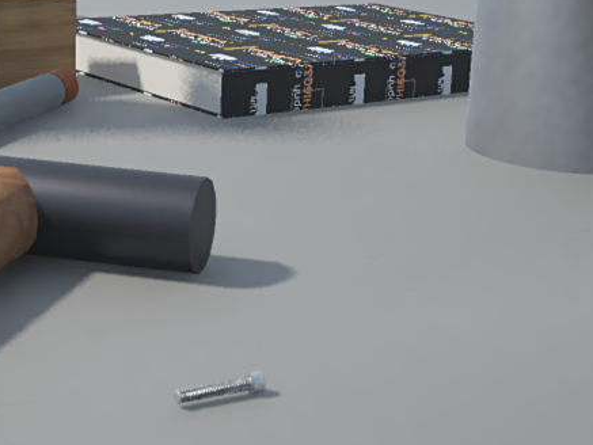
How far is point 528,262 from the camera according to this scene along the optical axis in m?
0.416

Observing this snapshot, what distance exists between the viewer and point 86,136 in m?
0.549

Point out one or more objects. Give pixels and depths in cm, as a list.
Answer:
- bolt (223, 388): 30.6 cm
- book (278, 56): 63.1 cm

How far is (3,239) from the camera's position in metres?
0.364

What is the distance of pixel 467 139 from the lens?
22.22 inches

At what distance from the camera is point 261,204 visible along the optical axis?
46.5 centimetres

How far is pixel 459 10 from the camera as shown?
3.276 ft
